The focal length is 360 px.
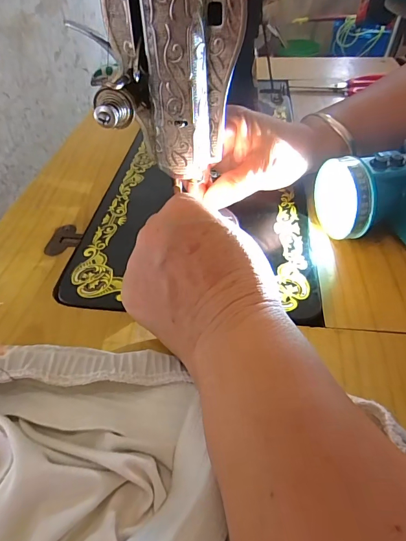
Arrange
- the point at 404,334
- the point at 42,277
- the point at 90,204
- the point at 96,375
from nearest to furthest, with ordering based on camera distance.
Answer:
the point at 96,375
the point at 404,334
the point at 42,277
the point at 90,204

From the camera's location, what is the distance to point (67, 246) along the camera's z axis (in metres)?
0.28

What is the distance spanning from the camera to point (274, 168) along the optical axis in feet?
0.87

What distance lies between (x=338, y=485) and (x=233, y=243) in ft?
0.37

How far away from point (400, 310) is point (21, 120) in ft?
1.94

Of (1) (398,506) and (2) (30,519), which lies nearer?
(1) (398,506)

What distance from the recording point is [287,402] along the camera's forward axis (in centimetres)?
13.3

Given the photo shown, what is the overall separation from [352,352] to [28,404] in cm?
17.8

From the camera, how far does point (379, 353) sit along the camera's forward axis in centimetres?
21.3

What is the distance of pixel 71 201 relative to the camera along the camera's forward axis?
1.048ft

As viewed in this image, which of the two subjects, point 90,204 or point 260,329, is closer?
point 260,329

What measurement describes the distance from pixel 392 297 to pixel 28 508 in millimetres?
226

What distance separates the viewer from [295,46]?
2259mm

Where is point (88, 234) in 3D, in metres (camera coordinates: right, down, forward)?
(-0.091, -0.029, 0.287)

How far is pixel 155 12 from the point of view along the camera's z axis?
172 millimetres

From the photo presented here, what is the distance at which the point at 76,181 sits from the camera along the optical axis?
341mm

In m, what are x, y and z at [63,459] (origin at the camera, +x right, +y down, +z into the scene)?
(-0.061, 0.082, 0.164)

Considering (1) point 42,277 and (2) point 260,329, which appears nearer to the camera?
(2) point 260,329

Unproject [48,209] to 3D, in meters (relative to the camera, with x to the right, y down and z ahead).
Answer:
(-0.133, -0.053, 0.311)

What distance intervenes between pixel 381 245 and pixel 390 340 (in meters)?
0.08

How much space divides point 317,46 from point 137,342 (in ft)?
9.06

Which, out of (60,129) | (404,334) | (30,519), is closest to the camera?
(30,519)

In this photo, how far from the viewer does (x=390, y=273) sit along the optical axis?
253 mm
